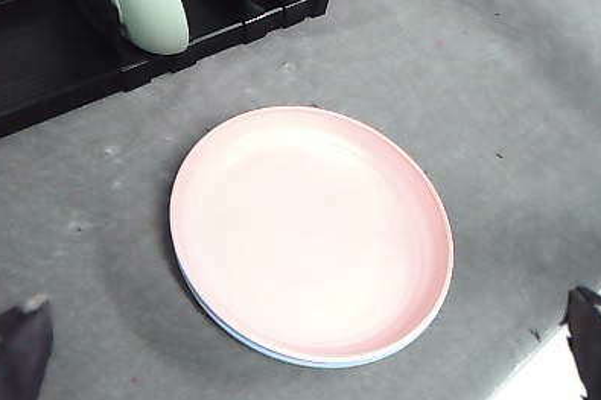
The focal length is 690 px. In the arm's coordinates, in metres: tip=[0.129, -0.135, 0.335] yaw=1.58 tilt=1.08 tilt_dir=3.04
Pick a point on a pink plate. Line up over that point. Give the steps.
Pink plate: pixel (309, 228)
Spot straight below the gripper: below the picture
Gap right in the picture ≈ 0.057 m
Gap up in the picture ≈ 0.226 m
Picture right, in the arm's axes = (cos(yaw), sin(yaw)) = (cos(1.58), sin(1.58)) = (-0.009, 1.000)
Picture up, in the arm's axes = (-sin(yaw), cos(yaw)) = (-1.000, -0.009)
Move = gap right × picture right + gap up × picture up = 0.057 × (-0.009, 1.000) + 0.226 × (-1.000, -0.009) = (-0.227, 0.055) m
Goal = tip + move = (0.129, -0.135) + (-0.227, 0.055) = (-0.098, -0.080) m
Distance to move = √((-0.227)² + 0.055²) = 0.234 m
Already lined up (within 0.02 m)? 0.234 ≥ 0.02, so no
